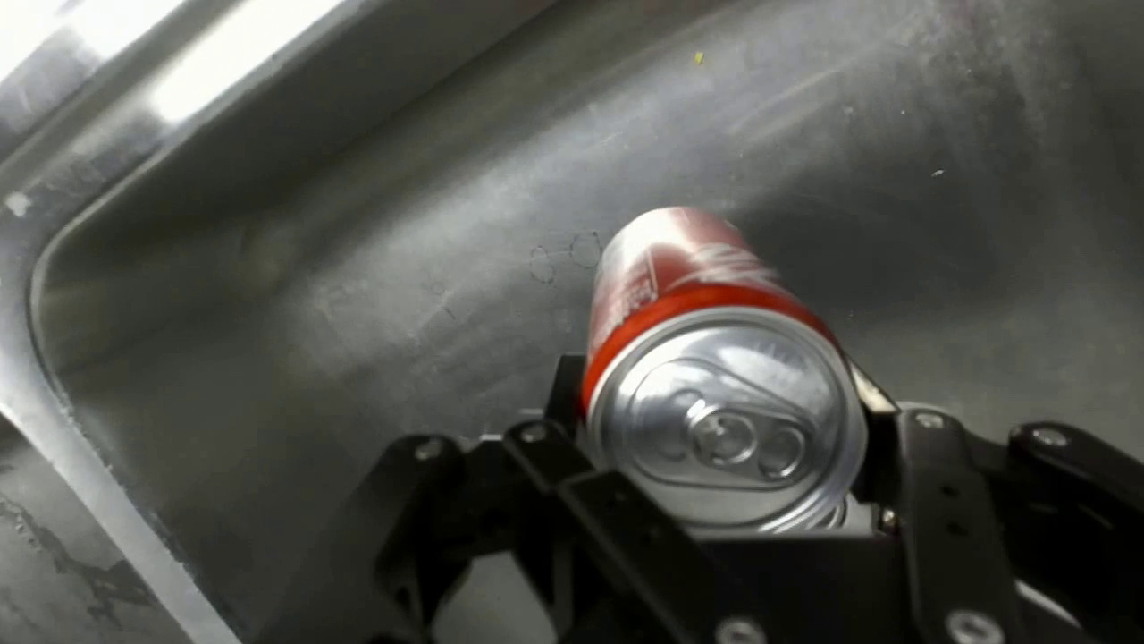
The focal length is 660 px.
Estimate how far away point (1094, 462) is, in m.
0.111
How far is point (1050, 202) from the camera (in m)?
0.254
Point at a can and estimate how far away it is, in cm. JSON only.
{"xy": [725, 419], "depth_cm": 13.5}
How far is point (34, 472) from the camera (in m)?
0.394
